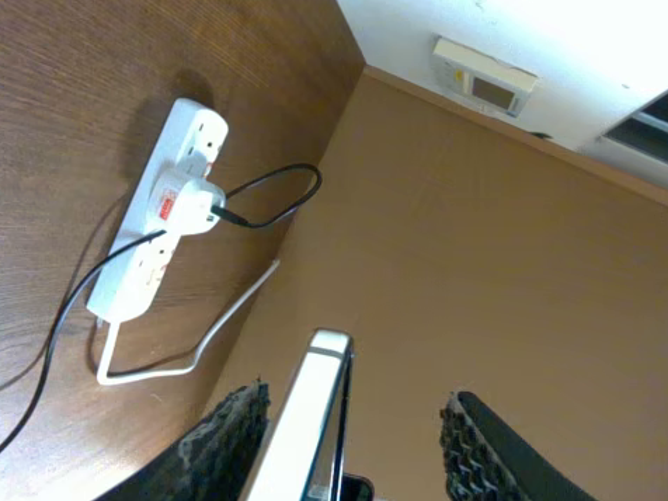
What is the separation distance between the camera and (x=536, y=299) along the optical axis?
0.693m

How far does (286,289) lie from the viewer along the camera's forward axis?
80.7 cm

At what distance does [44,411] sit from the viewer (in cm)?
43.3

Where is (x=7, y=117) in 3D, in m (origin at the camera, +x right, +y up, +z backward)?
(-0.187, 0.077, -0.274)

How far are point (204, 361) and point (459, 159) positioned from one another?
0.525m

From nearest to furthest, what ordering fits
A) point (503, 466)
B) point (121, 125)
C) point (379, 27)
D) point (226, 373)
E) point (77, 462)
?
point (503, 466)
point (121, 125)
point (77, 462)
point (379, 27)
point (226, 373)

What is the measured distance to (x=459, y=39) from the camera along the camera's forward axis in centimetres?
50.2

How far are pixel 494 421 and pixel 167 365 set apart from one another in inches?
24.26

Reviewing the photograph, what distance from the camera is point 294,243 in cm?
80.4

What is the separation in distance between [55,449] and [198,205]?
1.014 feet

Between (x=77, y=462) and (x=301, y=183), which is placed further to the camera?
(x=301, y=183)

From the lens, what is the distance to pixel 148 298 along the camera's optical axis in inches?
17.71

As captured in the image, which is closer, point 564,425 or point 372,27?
point 372,27

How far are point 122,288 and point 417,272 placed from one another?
465 millimetres

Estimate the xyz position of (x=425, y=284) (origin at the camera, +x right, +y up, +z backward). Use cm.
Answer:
(15.2, -5.5, -74.0)

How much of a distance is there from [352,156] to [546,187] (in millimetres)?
318

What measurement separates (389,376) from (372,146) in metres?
0.387

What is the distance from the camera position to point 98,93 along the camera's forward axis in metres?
0.321

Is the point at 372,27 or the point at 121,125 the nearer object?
the point at 121,125

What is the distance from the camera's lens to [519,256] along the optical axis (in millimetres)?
701

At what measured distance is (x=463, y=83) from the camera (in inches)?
23.08

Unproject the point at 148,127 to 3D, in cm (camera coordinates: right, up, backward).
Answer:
(-14.9, 10.0, -37.8)

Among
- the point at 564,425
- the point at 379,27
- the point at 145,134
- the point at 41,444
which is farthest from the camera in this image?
the point at 564,425
